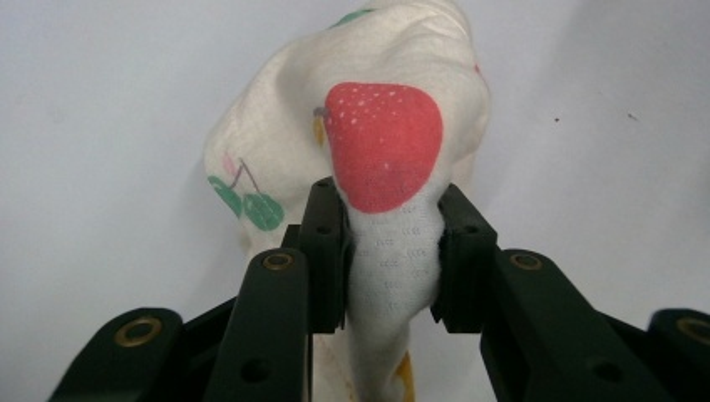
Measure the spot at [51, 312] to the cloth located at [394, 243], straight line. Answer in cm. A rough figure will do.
approx. 16 cm

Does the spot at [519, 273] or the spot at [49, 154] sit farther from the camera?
the spot at [49, 154]

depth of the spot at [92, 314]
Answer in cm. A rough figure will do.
approx. 15 cm

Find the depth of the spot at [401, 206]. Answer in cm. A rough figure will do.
approx. 8 cm

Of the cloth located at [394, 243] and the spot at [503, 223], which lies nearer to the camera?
the cloth located at [394, 243]

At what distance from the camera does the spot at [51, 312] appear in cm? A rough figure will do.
approx. 15 cm

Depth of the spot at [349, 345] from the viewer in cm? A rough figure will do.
approx. 9 cm

